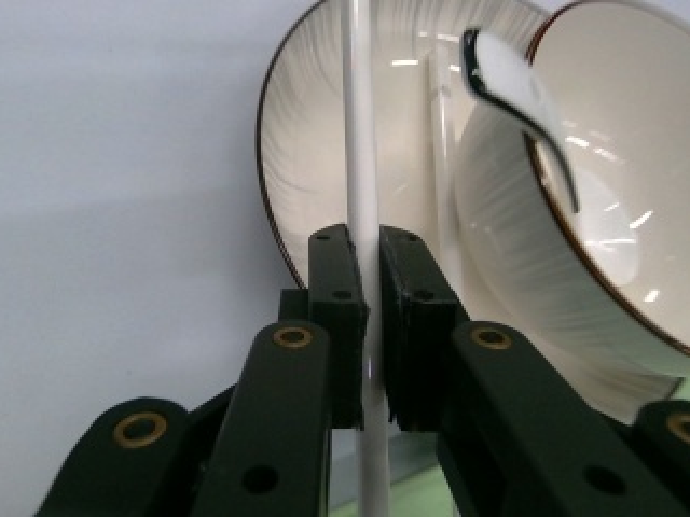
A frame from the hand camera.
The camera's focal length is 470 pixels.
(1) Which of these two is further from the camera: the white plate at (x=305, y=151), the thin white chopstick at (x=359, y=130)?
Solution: The white plate
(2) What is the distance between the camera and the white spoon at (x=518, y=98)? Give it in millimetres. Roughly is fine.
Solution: Roughly 100 millimetres
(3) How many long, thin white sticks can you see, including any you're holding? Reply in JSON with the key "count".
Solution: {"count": 2}
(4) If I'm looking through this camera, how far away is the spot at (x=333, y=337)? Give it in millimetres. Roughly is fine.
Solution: Roughly 77 millimetres
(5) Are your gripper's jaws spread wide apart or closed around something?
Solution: They are closed around a thin white stick.
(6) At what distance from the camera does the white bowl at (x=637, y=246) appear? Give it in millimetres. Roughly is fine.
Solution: Roughly 180 millimetres
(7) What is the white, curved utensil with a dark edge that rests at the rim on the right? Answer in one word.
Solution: Spoon
